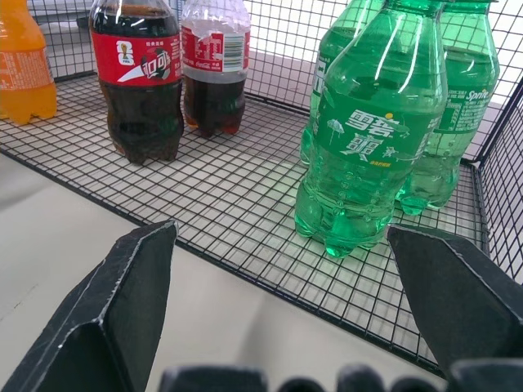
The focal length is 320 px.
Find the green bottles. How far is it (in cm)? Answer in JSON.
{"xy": [368, 139], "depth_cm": 16.8}
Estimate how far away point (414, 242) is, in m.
0.088
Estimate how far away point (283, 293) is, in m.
0.195
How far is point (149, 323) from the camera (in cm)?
7.6
